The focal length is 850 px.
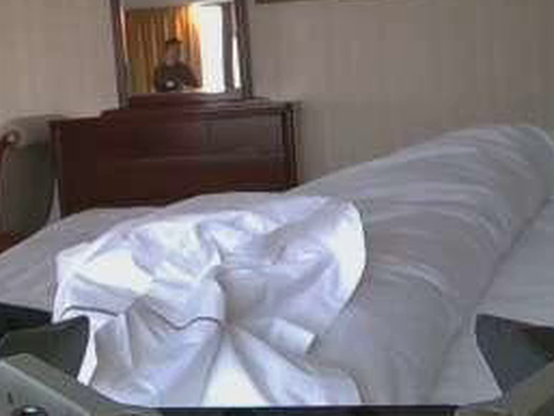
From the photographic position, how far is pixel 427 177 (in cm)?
167.9

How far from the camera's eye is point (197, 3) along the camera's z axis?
426.6 centimetres

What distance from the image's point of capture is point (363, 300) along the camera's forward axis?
1.063 m

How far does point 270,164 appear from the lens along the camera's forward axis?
3.928 metres

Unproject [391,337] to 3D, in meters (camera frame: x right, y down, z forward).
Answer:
(0.129, 0.146, 0.996)

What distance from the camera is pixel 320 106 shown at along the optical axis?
4.334 metres

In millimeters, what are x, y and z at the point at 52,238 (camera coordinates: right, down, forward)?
(-573, 75, 2150)

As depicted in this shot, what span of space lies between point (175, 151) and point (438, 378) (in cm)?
296.5

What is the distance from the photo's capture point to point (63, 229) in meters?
2.239

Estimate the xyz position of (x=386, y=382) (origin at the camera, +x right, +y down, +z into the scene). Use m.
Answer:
(0.114, 0.182, 0.917)

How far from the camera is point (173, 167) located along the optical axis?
3964 mm

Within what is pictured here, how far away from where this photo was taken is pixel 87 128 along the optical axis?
13.042ft

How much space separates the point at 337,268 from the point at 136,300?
31.8cm

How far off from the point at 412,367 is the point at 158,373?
36.1 cm

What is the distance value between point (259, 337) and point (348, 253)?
0.653 feet

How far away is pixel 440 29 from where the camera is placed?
13.867 ft
